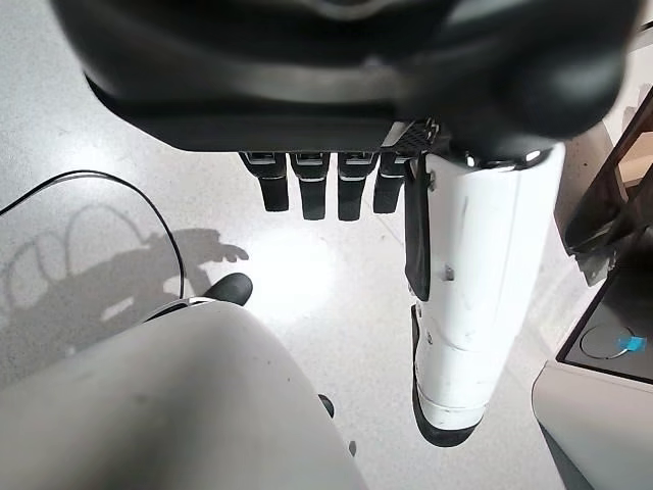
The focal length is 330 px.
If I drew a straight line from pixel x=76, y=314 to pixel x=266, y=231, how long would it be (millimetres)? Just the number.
365

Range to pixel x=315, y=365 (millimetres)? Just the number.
683

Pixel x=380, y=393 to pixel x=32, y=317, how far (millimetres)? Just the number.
668

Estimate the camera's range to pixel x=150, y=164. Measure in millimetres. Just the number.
624

